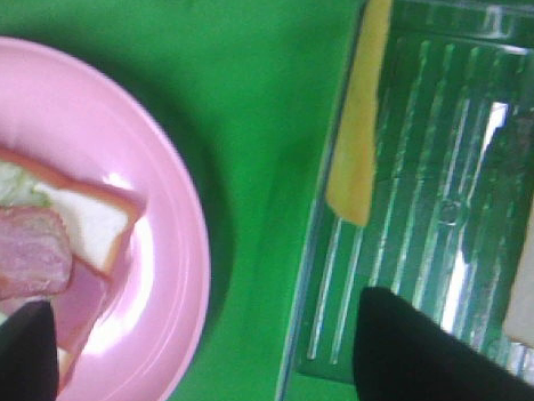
(1) If the gripper moves 140 millimetres in the direction it points, is it still short of the plate at [11, 93], or not? Format: JSON
Solution: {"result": true}
(2) Report the horizontal and vertical correction that brings the gripper in line with the plate at [11, 93]. In millimetres, please. Format: JSON Count right and down as positive.
Solution: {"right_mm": -88, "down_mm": -15}
